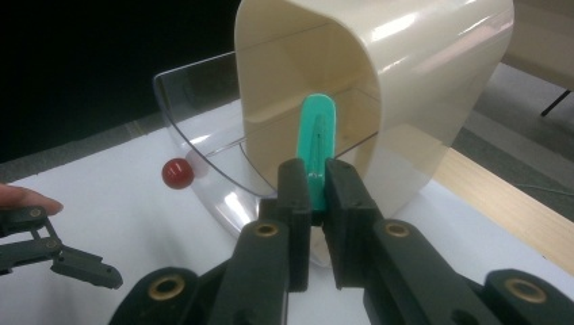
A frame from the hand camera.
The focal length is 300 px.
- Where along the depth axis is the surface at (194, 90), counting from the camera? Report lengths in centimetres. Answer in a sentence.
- The distance between the lens and the surface at (194, 90) is 19.5 cm.
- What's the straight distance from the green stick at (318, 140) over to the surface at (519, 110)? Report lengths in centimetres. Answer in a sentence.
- The vector from the green stick at (318, 140) to the surface at (519, 110) has a length of 197.7 cm.
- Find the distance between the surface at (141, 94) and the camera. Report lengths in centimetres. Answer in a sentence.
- From the viewpoint of this photo, the surface at (141, 94) is 135.8 cm away.
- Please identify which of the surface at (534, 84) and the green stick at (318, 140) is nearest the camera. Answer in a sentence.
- Looking at the surface at (534, 84) and the green stick at (318, 140), what sits nearer the lens is the green stick at (318, 140).
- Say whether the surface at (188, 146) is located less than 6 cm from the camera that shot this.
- no
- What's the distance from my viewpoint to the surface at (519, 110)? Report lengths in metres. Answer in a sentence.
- The camera sees the surface at (519, 110) at a depth of 1.612 m.
